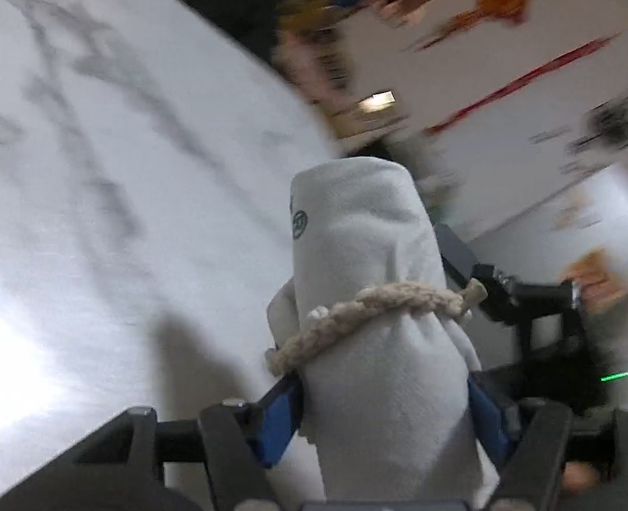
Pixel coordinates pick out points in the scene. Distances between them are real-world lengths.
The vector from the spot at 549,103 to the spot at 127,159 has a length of 266.2 centimetres.
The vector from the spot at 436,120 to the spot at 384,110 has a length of 36.4 centimetres.
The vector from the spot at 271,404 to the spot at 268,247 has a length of 20.5 centimetres.
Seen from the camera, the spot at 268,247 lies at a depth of 31.1 centimetres.
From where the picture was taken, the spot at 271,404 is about 11.2 centimetres away.
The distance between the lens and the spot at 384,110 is 273.8 centimetres.
